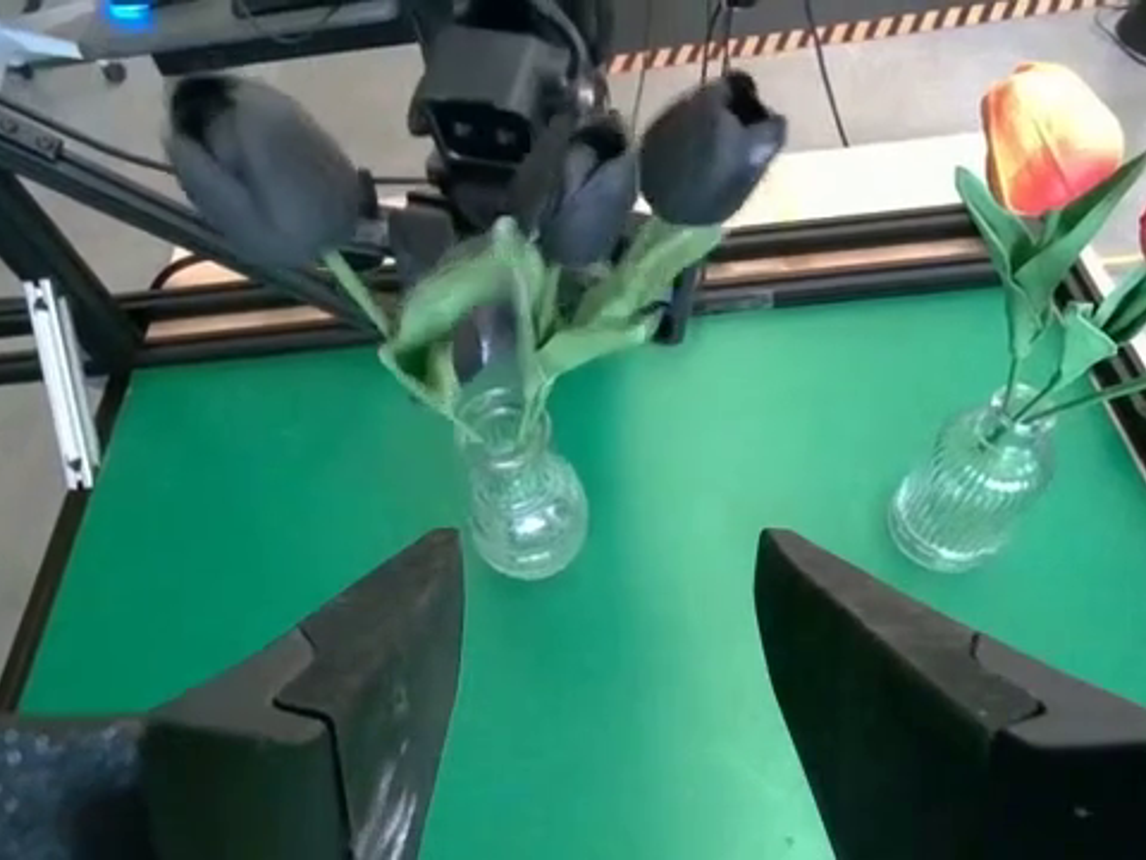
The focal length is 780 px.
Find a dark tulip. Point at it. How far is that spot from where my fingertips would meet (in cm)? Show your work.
Where the fingertips would meet: pixel (615, 564), depth ~ 10.9 cm
Dark tulip: pixel (712, 142), depth ~ 22.6 cm
Ahead = object depth - fingertip depth = 22.6 - 10.9 = 11.7 cm
Right of the fingertips ~ 4.0 cm
Down from the fingertips ~ -10.4 cm
Straight-line distance = sqrt(ahead**2 + right**2 + down**2) = sqrt(11.7**2 + 4.0**2 + (-10.4)**2) = 16.2 cm
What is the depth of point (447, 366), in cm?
29.1
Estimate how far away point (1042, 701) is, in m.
0.062
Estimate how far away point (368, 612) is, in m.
0.078
